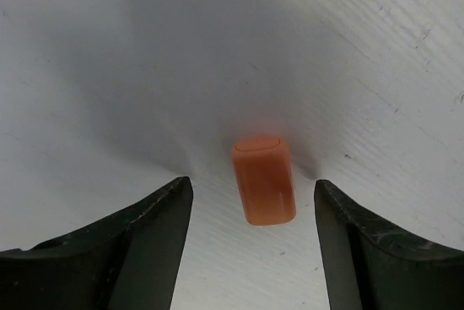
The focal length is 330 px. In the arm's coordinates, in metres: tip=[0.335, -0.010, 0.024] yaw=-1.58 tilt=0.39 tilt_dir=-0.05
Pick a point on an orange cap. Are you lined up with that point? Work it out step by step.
Orange cap: at (263, 182)
Spot straight below the gripper: (251, 185)
Error right in the image ≈ 0.005 m
Error up in the image ≈ 0.008 m
Image right, in the arm's axes = (cos(yaw), sin(yaw)) = (cos(-1.58), sin(-1.58)) = (-0.009, -1.000)
Image up, in the arm's axes = (-sin(yaw), cos(yaw)) = (1.000, -0.009)
Move = error right · image right + error up · image up = 0.005 · (-0.009, -1.000) + 0.008 · (1.000, -0.009) = (0.008, -0.005) m
Goal = tip + move = (0.335, -0.010) + (0.008, -0.005) = (0.343, -0.015) m
Length of the move = √(0.008² + (-0.005)²) = 0.009 m
Lined up (within 0.02 m)? 0.009 < 0.02, so yes
